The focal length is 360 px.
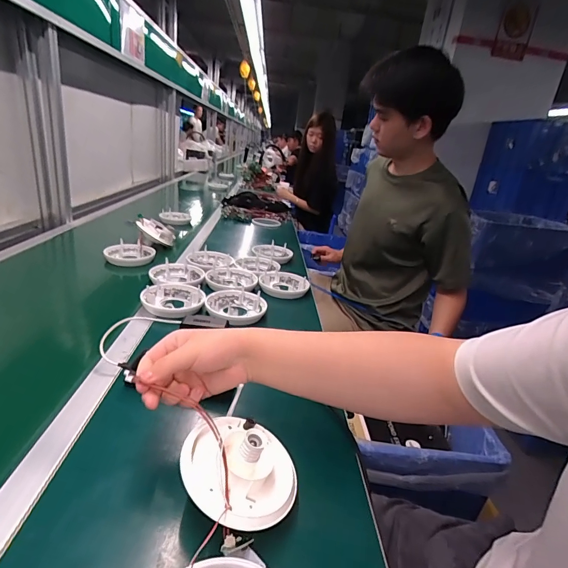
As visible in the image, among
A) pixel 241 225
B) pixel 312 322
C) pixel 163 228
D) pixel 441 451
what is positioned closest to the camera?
pixel 441 451

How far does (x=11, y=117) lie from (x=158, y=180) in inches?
52.71

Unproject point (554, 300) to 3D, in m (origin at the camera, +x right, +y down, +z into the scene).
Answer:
(1.331, 0.080, 1.787)

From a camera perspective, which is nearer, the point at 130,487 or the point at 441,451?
the point at 130,487

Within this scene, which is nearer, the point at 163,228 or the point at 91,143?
the point at 163,228

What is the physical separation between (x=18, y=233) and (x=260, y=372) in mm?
1119

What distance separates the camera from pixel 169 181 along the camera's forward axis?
8.081 ft

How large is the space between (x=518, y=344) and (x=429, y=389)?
0.347 ft

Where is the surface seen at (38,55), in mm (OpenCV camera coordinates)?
(-730, -680, 1077)

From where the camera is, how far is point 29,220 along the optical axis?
1180 mm

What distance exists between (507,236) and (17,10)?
197.4 centimetres

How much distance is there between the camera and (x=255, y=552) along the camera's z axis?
1.109ft

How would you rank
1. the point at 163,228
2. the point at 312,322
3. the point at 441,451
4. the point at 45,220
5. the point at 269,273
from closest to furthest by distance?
1. the point at 441,451
2. the point at 312,322
3. the point at 269,273
4. the point at 163,228
5. the point at 45,220

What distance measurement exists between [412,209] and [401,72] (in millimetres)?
350

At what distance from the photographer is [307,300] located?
88.6 centimetres

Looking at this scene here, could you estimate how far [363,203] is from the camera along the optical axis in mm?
1211

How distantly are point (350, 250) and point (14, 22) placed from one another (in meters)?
1.15

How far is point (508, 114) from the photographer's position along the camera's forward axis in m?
2.25

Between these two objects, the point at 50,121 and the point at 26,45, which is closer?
the point at 26,45

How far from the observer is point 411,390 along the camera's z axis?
0.40 meters

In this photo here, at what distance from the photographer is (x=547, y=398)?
0.30 meters

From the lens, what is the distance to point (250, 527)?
33.0 cm

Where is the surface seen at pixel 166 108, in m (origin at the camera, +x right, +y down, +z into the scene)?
(-0.774, -1.155, 2.386)
